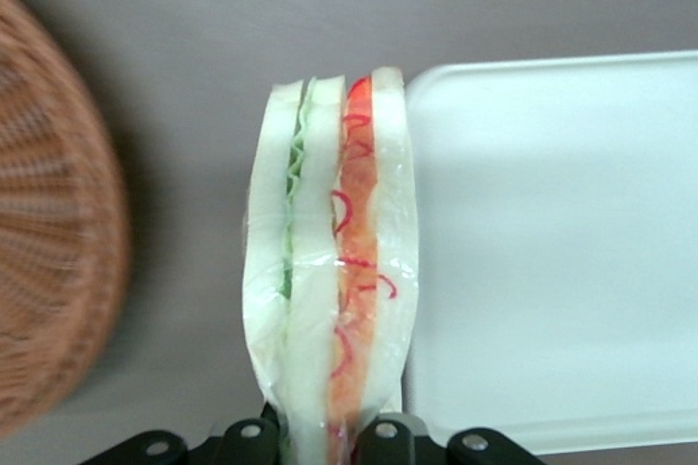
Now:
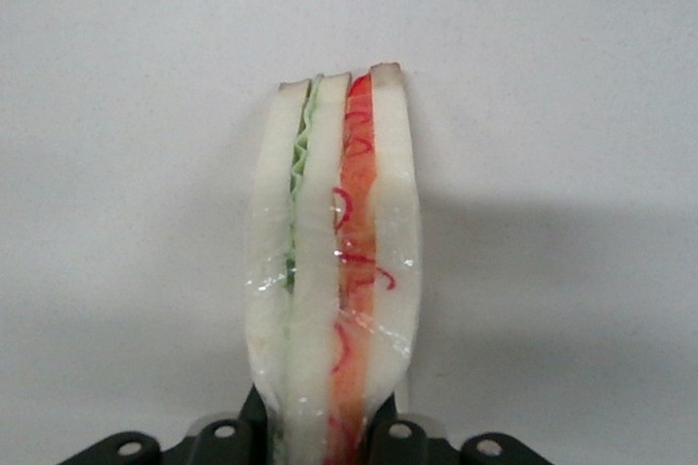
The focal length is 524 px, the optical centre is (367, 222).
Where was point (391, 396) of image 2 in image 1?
on the gripper
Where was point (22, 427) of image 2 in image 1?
[483, 387]
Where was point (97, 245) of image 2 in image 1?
[540, 265]
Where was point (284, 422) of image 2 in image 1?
moved
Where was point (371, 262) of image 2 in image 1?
moved
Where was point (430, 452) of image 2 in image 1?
on the gripper
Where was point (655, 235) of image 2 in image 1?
out of view
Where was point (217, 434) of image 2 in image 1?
on the gripper
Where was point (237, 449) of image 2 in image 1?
on the gripper
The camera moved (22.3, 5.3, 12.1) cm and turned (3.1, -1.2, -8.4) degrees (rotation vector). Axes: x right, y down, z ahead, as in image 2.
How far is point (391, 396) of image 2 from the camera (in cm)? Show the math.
Match in image 1: it moves with the camera, so can't triangulate
Depth by eye ≈ 13.4 cm
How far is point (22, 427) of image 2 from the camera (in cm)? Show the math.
Match in image 1: (483, 387)
Lens distortion: small
With the camera's turn undone = (483, 387) rotated by (-3.1, 1.2, 8.4) degrees = (469, 436)
Parallax in x = 469 − 22 = 447 px
Pixels from centre = 469 − 367 = 102 px
Depth = (focal length × move right − pixels from centre × move ahead) / parallax = (524 × 22.3 − 102 × 12.1) / 447 = (11685.2 − 1234.2) / 447 = 10451 / 447 = 23.4 cm
